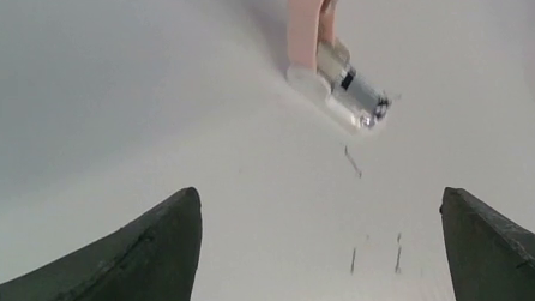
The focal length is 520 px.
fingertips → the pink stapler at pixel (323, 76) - 12.9 cm
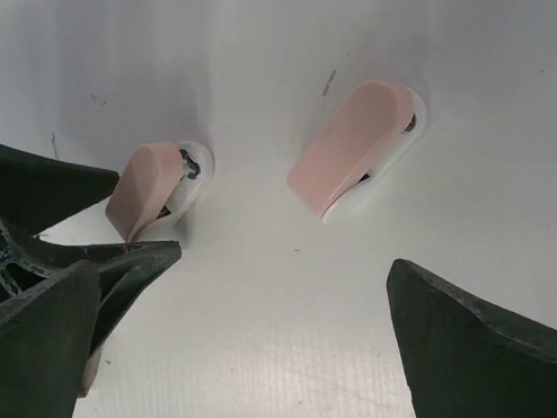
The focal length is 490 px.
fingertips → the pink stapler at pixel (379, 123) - 7.7 cm
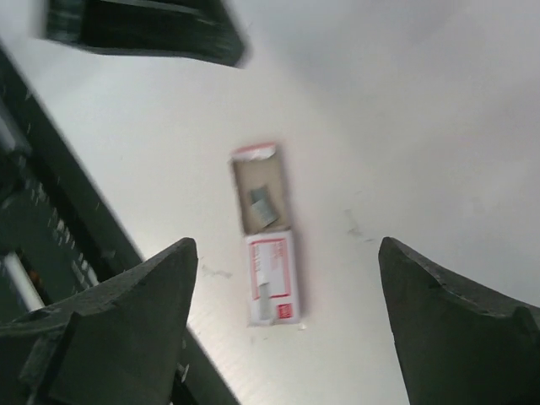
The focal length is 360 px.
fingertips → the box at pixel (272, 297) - 12.6 cm
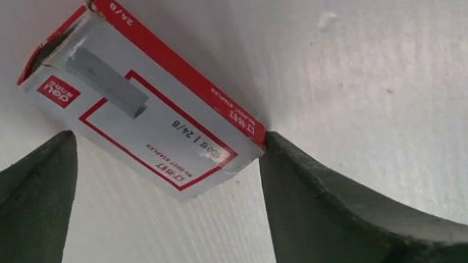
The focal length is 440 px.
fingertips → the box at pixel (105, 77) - 3.8 cm
